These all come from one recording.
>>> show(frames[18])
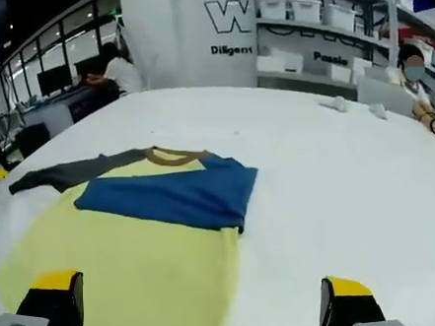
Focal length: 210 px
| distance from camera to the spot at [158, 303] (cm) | 17 |
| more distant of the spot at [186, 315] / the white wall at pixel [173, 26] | white wall at pixel [173, 26] |
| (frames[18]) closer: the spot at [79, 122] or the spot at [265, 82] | spot at [79, 122] |
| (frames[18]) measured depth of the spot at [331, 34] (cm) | 193 |
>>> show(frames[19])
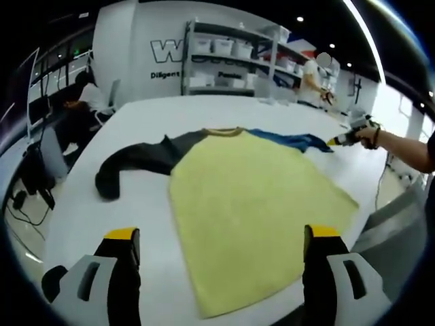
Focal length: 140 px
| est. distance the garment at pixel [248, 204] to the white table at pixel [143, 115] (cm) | 60 |
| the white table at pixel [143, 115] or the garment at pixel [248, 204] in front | garment |
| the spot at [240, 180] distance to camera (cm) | 27 |
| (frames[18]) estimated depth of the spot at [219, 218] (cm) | 27 |
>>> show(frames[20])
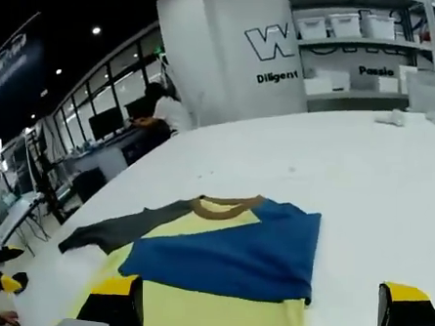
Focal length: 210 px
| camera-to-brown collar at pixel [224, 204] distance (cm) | 37 |
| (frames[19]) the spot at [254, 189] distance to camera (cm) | 25 |
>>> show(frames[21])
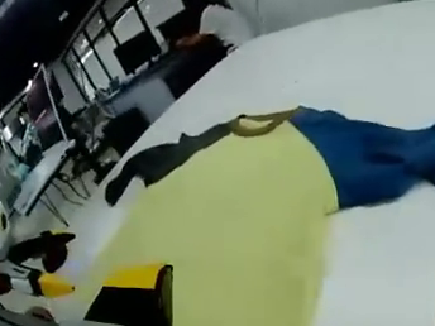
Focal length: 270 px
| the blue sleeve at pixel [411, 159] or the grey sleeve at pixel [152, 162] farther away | grey sleeve |
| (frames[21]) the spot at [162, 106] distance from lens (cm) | 239 |
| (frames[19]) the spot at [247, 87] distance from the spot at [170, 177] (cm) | 247 |
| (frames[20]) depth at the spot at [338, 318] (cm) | 13 |
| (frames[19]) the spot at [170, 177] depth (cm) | 27 |
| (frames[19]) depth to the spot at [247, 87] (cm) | 226 |
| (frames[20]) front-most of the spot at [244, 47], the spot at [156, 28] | spot at [244, 47] |
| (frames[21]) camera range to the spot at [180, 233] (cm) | 34 |
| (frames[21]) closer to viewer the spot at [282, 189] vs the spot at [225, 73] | spot at [282, 189] |
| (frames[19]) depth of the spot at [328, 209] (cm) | 21 |
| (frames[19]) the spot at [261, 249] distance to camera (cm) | 16 |
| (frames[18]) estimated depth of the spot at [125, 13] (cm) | 195 |
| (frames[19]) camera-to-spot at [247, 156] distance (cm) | 34 |
